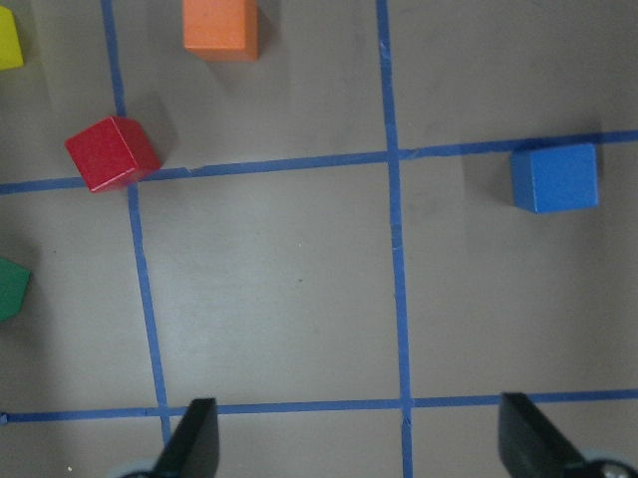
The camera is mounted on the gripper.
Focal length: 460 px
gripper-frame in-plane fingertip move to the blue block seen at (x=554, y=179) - 17.1 cm to the right, 8.1 cm up
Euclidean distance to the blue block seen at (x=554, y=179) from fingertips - 28.7 cm
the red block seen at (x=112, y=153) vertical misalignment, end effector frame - 10.3 cm up
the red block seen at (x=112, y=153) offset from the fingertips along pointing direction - 23.6 cm
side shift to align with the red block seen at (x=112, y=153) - 18.6 cm to the left
